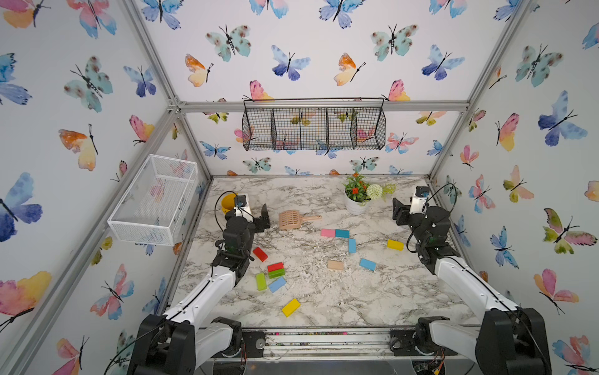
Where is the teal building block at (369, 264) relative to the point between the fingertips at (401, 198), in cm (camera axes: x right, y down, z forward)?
-9.3, 25.7, 8.3
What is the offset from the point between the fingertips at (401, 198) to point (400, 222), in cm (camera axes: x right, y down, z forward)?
-3.0, 7.9, -6.6
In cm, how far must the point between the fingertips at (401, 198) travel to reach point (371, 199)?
15.2
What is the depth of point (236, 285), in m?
0.61
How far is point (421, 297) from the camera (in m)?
0.85
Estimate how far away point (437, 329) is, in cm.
62.4
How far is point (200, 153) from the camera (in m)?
1.15
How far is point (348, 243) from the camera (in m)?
0.98
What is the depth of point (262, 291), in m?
0.86
